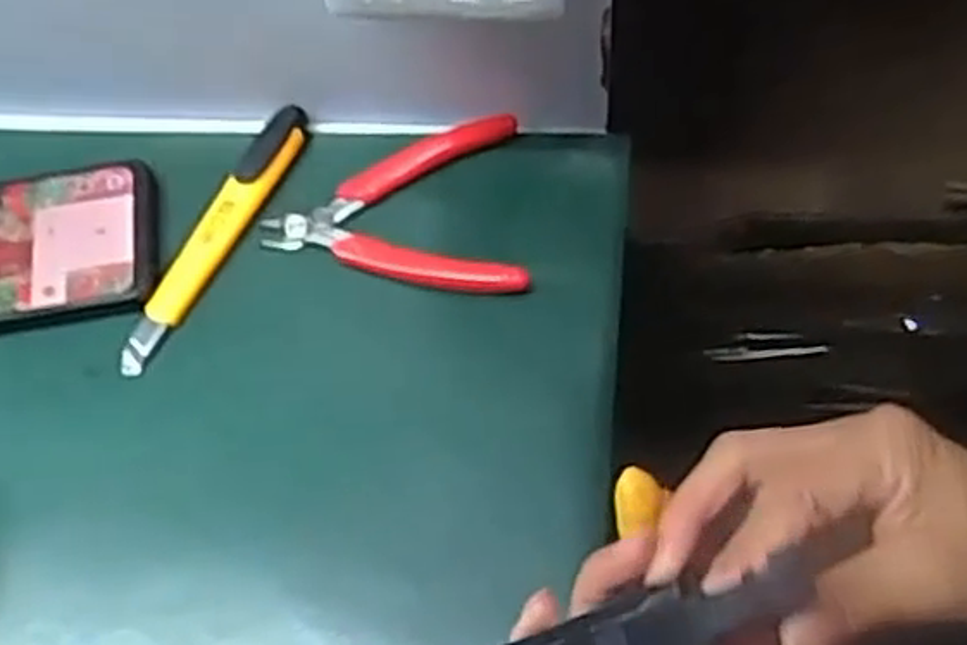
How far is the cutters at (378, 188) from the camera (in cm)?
50.1
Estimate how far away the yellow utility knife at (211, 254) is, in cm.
50.5
